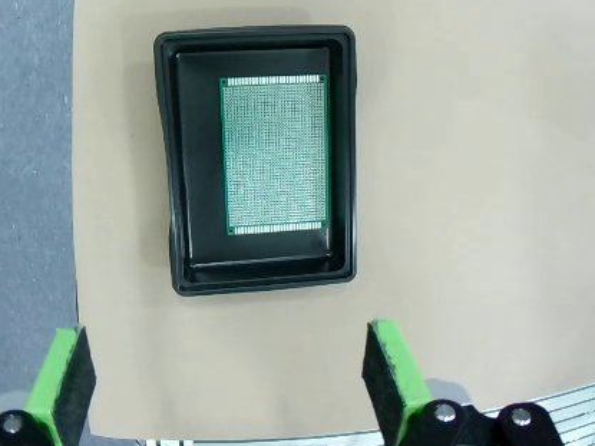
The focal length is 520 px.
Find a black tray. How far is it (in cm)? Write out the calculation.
Pixel: (214, 260)
Endpoints: (253, 28), (269, 288)
Size in the image = √((269 - 253)² + (288 - 28)²) = 260 px
Physical size ≈ 18.9 cm
Distance from the camera = focal length · physical size / size in the image = 520 · 18.9 / 260 = 37.8 cm
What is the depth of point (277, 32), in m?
0.340
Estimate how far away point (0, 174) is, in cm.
124.4
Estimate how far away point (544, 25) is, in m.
0.387
